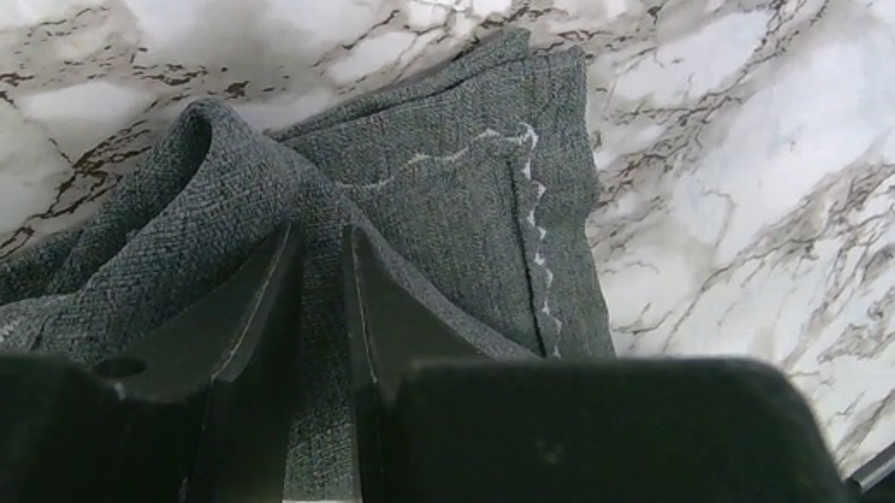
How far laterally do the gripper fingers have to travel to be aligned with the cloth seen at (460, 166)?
right 3.6 centimeters
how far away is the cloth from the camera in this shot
about 18.2 centimeters
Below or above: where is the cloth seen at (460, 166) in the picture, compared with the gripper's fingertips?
above
